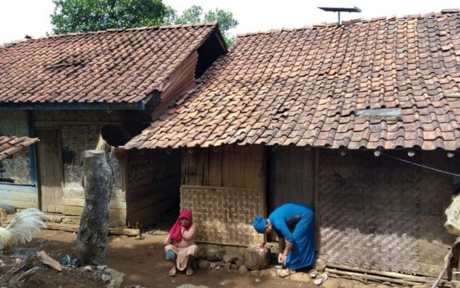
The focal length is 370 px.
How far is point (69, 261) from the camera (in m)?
5.367
